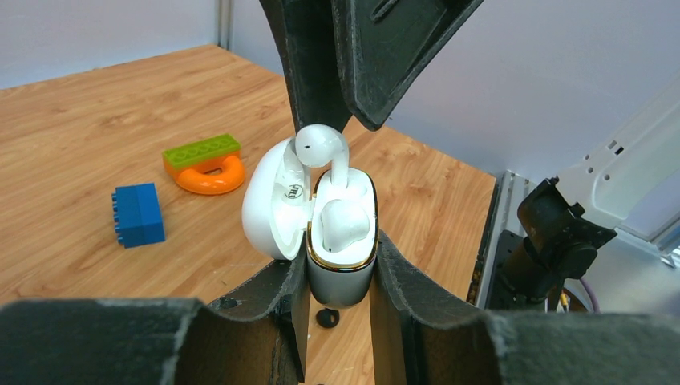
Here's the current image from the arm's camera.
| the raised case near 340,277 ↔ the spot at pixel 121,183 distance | 0.430 metres |
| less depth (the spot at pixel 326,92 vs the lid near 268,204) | the lid near 268,204 |
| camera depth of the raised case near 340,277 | 0.095 metres |
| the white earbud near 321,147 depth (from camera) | 0.112 metres |
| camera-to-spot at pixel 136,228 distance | 0.348 metres |
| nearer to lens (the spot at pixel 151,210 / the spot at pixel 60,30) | the spot at pixel 151,210 |
